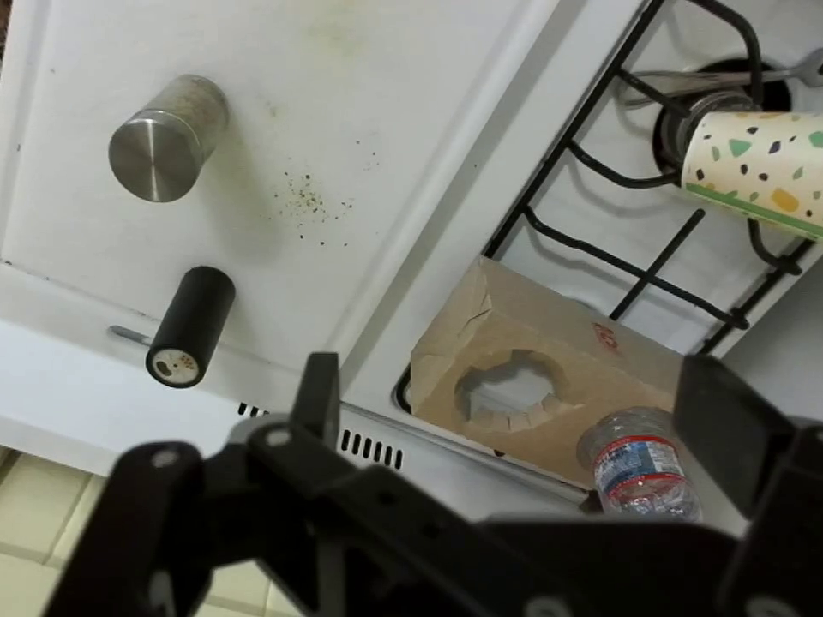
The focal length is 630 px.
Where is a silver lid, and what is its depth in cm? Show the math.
Pixel: (152, 159)
Edges: (125, 187), (187, 125)
Size in the image = √((187 − 125)² + (187 − 125)²) = 88 px
Physical size ≈ 4.7 cm
Depth = focal length × physical size / size in the image = 630 × 4.7 / 88 = 33.6 cm
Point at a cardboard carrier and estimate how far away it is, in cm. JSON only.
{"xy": [579, 368], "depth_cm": 44.3}
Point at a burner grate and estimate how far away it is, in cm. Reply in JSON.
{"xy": [647, 278], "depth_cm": 50.2}
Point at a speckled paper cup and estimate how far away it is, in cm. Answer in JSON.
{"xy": [784, 176], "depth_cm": 38.5}
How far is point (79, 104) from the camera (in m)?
0.402
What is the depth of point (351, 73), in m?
0.391
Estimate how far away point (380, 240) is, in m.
0.457
